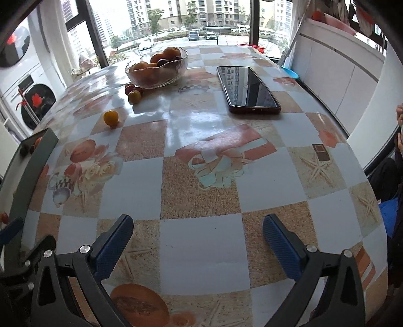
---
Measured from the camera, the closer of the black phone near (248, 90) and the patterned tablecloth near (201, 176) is the patterned tablecloth.
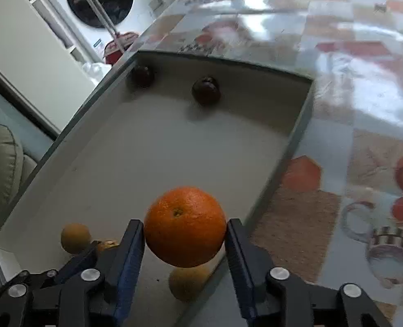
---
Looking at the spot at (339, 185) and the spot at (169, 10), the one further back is the spot at (169, 10).
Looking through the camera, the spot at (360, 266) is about 0.130 metres away.
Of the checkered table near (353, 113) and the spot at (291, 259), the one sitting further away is the checkered table near (353, 113).
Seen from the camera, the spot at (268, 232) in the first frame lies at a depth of 0.098 metres.
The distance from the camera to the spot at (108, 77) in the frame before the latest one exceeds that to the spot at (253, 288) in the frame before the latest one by 0.261 metres.
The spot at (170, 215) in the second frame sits 0.105 metres from the camera.
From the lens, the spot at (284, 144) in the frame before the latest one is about 0.152 metres away.
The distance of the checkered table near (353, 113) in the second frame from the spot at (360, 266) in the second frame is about 0.126 metres.
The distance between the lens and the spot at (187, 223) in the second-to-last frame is 0.118 metres.
